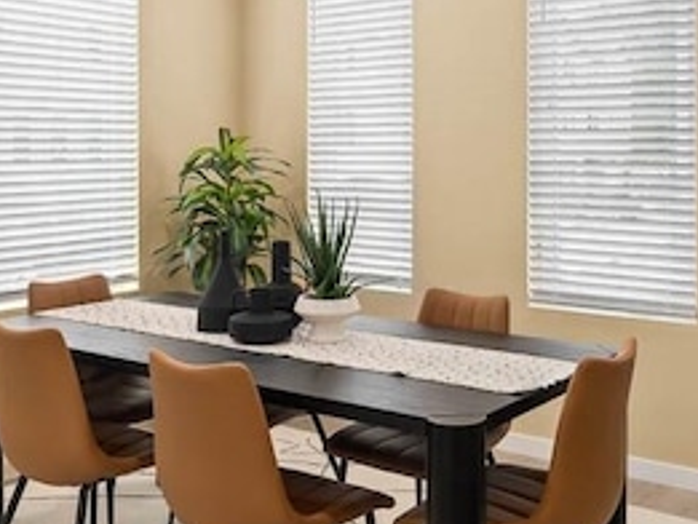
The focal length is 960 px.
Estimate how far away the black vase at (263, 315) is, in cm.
282.8
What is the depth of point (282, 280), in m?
2.994
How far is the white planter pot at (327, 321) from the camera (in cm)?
283.8
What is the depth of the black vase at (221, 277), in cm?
299.0
